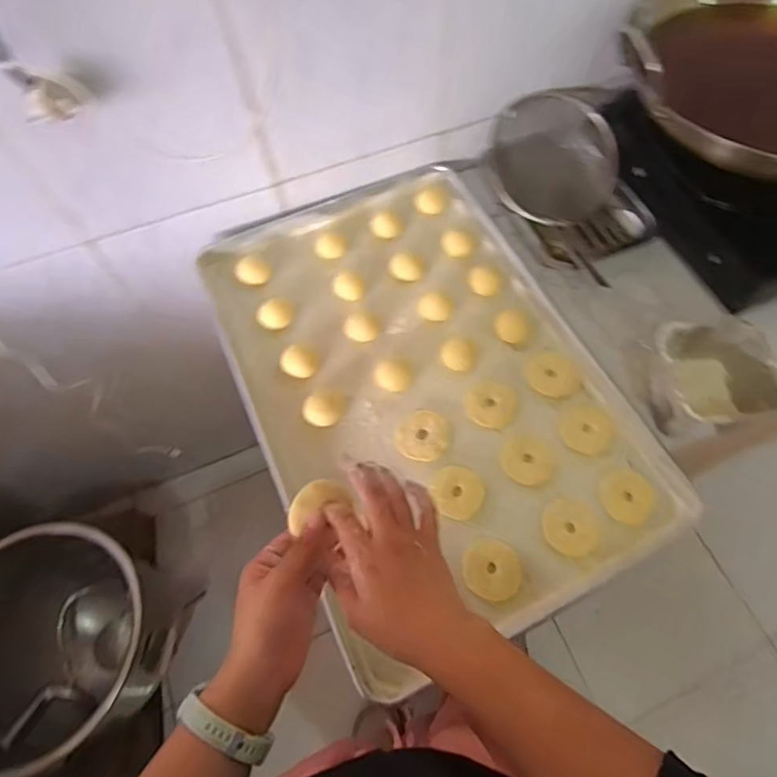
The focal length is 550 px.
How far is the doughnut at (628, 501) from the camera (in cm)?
62.2
